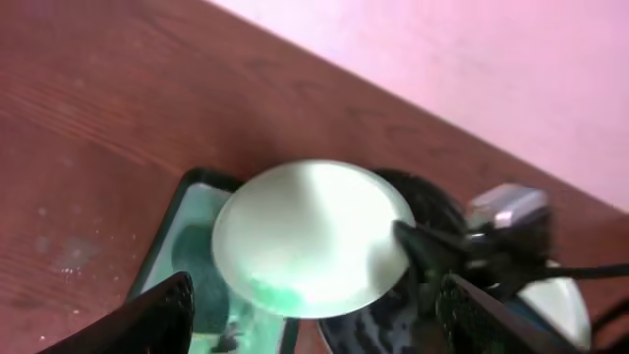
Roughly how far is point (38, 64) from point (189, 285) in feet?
1.609

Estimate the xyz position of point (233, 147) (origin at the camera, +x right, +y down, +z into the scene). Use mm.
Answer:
(-124, -45, 477)

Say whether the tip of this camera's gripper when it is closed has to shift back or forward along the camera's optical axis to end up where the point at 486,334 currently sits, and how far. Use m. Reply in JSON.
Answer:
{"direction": "back", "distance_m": 0.023}

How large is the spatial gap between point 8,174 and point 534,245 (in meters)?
0.505

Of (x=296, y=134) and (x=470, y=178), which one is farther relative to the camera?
(x=470, y=178)

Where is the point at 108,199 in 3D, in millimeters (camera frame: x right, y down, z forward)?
(-250, 26, 380)

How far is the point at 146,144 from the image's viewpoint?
0.427 m

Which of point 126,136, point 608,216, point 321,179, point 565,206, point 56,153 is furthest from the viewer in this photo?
point 608,216

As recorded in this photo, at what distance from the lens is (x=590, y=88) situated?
1.915ft

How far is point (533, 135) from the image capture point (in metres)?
0.701

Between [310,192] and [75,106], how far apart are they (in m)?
0.347

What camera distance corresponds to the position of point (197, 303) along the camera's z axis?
1.205 feet

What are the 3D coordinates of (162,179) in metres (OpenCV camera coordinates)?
(-0.202, 0.003, 0.416)

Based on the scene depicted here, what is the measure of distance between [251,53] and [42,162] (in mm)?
350

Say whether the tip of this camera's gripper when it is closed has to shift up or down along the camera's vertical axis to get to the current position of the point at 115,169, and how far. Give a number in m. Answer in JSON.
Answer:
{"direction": "up", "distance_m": 0.043}

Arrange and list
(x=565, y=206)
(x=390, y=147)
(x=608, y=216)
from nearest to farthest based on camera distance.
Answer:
(x=390, y=147) → (x=565, y=206) → (x=608, y=216)

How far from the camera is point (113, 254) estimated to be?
35.9 centimetres

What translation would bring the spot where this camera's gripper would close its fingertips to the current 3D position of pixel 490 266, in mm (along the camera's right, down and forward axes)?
(113, 24, 108)

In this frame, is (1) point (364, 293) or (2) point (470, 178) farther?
(2) point (470, 178)

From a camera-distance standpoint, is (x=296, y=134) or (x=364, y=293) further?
(x=296, y=134)

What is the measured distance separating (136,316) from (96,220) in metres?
0.370

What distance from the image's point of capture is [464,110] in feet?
2.237

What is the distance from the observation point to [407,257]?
0.969 feet

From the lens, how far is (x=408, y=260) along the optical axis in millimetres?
291

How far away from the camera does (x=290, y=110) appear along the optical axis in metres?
0.550

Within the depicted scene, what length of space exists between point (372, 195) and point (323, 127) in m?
0.293

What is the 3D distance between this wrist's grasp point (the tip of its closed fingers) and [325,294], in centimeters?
21.8
